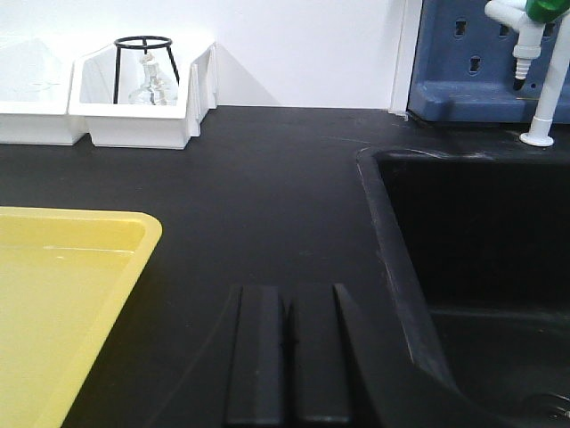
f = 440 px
### Point to a black sink, then give the depth in centimetres.
(463, 268), 68.1 cm

### In this picture, how far from the camera is the blue rack at (472, 53)? Tell me briefly.
71.9 cm or so.

